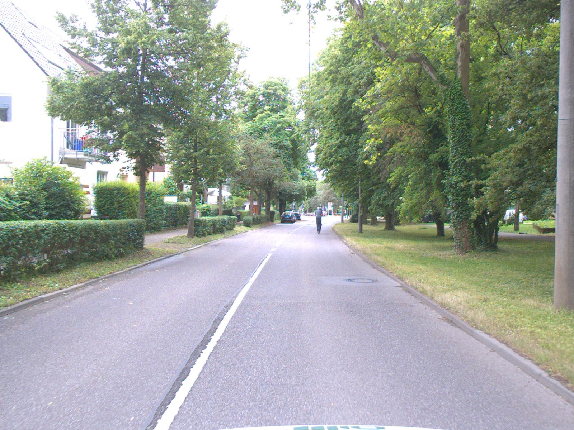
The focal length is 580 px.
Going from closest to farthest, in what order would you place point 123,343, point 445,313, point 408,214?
point 123,343, point 445,313, point 408,214

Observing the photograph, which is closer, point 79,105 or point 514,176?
point 514,176

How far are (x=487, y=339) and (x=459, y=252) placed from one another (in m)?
11.7

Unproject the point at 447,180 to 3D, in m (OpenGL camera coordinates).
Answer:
(5.18, 1.06, -18.44)

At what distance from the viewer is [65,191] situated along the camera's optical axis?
2106cm

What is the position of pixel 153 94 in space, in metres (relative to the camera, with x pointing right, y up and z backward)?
(-4.05, 3.49, -17.76)

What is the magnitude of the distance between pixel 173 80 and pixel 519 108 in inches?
420

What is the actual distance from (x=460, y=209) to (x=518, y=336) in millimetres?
12105

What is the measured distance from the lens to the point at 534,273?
14.1 meters

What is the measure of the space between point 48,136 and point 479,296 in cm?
2198

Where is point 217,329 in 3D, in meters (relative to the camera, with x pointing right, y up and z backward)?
(-0.93, -1.46, -7.82)

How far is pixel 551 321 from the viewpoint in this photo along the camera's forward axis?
7.25 metres

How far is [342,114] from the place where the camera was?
38077mm

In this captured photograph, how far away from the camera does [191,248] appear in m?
24.1

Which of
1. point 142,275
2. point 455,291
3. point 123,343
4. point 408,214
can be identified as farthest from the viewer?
point 408,214

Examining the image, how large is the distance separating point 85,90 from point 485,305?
13350mm

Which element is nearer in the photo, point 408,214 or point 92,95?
point 92,95

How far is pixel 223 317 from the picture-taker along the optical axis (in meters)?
8.48

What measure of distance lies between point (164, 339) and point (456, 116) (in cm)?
1382

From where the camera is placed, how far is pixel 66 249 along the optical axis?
13.3 meters

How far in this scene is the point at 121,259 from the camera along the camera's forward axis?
16934mm

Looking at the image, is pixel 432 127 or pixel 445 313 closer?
pixel 445 313

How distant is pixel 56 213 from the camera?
20.7 metres
